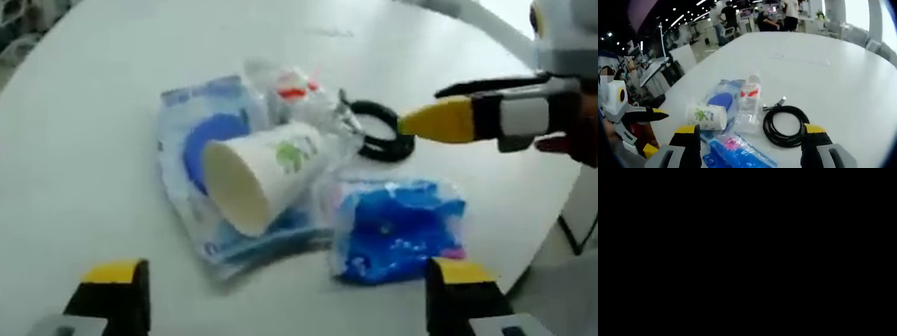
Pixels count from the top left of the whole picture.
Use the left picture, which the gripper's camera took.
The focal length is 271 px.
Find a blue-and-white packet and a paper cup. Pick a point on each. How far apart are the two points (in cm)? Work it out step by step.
Blue-and-white packet: at (186, 144), depth ~ 24.7 cm
Paper cup: at (263, 176), depth ~ 16.0 cm
Offset across the image ~ 8.4 cm
Depth offset = 24.7 - 16.0 = 8.7 cm
Distance = sqrt(offset across the image**2 + depth offset**2) = sqrt(8.4**2 + 8.7**2) = 12.1 cm
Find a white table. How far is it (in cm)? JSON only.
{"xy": [110, 68], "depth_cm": 33.8}
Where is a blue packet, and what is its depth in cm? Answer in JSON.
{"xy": [397, 225], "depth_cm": 21.5}
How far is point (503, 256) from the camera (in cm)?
22.1
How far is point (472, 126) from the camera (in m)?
0.13
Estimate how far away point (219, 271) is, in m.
0.17
